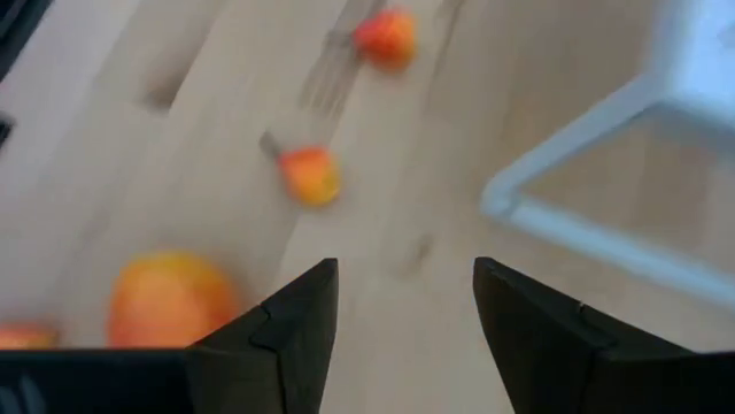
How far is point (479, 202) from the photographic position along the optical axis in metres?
0.216

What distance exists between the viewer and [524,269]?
211 millimetres

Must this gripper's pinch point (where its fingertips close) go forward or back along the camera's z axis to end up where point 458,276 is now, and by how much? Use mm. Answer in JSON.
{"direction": "forward", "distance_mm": 98}

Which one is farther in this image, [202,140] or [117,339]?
[202,140]

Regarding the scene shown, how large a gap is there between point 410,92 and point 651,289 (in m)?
0.184

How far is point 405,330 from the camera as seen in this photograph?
20.0 centimetres

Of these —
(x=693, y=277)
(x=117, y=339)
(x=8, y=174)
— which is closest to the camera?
(x=117, y=339)

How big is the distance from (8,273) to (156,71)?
0.129 metres

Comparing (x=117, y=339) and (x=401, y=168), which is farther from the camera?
(x=401, y=168)

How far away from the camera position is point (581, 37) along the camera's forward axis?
0.242 m

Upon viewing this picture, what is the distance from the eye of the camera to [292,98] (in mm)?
216

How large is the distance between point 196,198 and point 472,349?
0.560ft

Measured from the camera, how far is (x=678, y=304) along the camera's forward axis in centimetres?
21.5

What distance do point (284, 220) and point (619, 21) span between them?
0.257m

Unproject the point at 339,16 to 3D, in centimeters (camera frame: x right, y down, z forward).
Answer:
(-1.9, -12.0, 22.9)

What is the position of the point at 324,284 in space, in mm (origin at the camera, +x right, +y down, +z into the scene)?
(-11, 17, 85)

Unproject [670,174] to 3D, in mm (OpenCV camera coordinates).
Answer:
(189, -22, 231)

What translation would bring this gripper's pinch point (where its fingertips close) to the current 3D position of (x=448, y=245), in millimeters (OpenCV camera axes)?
(34, 2, 101)

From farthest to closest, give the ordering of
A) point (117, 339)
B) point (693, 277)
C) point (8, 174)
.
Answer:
point (693, 277) > point (8, 174) > point (117, 339)

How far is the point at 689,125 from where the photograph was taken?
9.2 cm

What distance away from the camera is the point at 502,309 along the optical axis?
87mm

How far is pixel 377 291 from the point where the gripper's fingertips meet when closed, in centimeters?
9.6

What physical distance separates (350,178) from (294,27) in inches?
3.99

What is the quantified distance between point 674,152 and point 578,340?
0.243m

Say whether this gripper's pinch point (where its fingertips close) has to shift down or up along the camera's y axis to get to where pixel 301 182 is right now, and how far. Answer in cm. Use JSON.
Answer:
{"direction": "up", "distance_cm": 3.2}

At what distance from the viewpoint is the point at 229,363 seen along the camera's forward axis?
4.2cm
